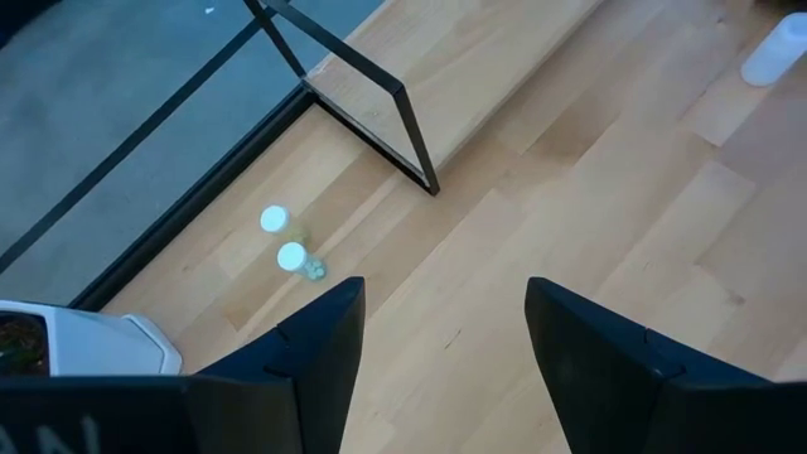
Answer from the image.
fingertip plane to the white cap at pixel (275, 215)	27.7 cm.
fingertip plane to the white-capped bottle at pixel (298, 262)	24.3 cm.
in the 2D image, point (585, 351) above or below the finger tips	Below.
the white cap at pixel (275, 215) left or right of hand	Left.
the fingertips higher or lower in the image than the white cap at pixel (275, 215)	Lower.
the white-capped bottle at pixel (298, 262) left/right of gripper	Left.
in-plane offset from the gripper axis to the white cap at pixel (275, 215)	Left 13.8 cm, down 6.5 cm.
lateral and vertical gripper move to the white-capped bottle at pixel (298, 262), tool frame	Left 11.1 cm, down 10.0 cm.
